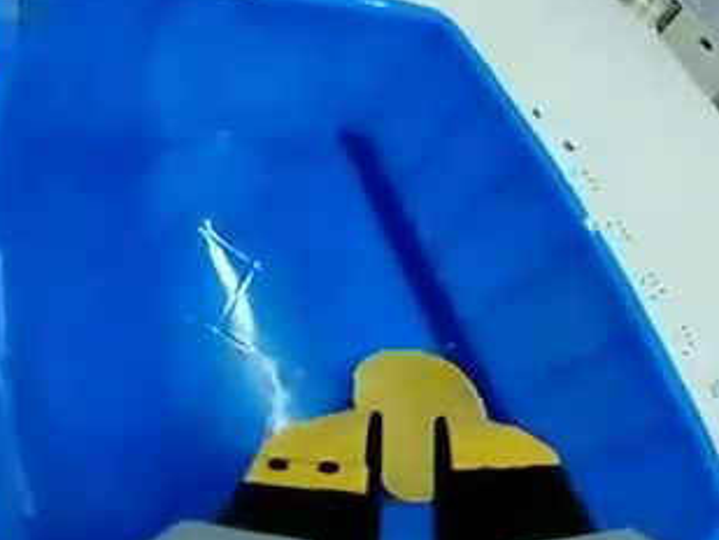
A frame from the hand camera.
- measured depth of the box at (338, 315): 18.0 cm.
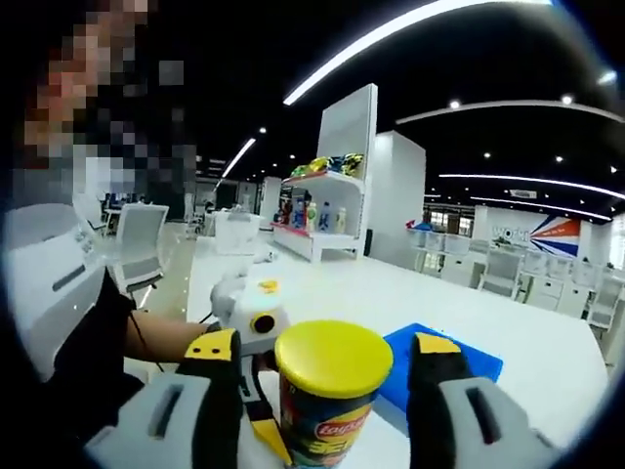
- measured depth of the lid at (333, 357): 9.5 cm.
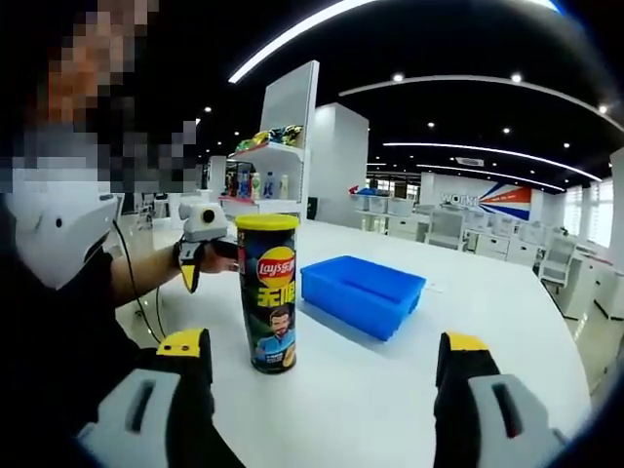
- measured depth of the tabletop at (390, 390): 20.7 cm.
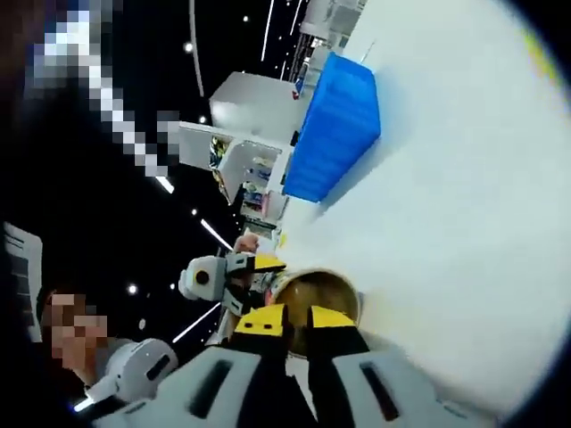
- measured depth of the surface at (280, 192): 122.7 cm.
